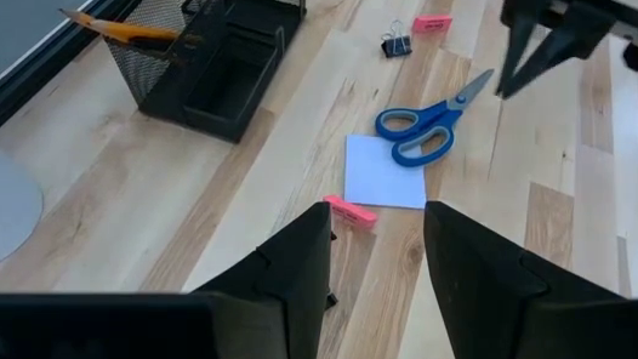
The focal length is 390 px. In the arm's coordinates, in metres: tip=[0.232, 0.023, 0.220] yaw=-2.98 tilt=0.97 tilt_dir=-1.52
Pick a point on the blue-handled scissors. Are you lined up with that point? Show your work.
Blue-handled scissors: at (432, 119)
Spot straight below the gripper: (310, 351)
Error right in the image ≈ 0.114 m
Error up in the image ≈ 0.217 m
Image right, in the arm's axes = (cos(yaw), sin(yaw)) = (cos(-2.98), sin(-2.98)) = (-0.987, -0.161)
Image up, in the arm's axes = (-sin(yaw), cos(yaw)) = (0.161, -0.987)
Move = error right × image right + error up × image up = 0.114 × (-0.987, -0.161) + 0.217 × (0.161, -0.987) = (-0.078, -0.233) m
Target = tip + move = (0.232, 0.023) + (-0.078, -0.233) = (0.154, -0.210) m
Distance to move = √((-0.078)² + (-0.233)²) = 0.246 m
Lined up (within 0.02 m)? 0.246 ≥ 0.02, so no
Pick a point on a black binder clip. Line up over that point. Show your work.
Black binder clip: at (397, 41)
Spot straight below the gripper: (310, 351)
Error right in the image ≈ 0.084 m
Error up in the image ≈ 0.329 m
Image right, in the arm's axes = (cos(yaw), sin(yaw)) = (cos(-2.98), sin(-2.98)) = (-0.987, -0.161)
Image up, in the arm's axes = (-sin(yaw), cos(yaw)) = (0.161, -0.987)
Move = error right × image right + error up × image up = 0.084 × (-0.987, -0.161) + 0.329 × (0.161, -0.987) = (-0.030, -0.338) m
Target = tip + move = (0.232, 0.023) + (-0.030, -0.338) = (0.202, -0.315) m
Distance to move = √((-0.030)² + (-0.338)²) = 0.339 m
Lined up to begin with (within 0.02 m)? 0.339 ≥ 0.02, so no
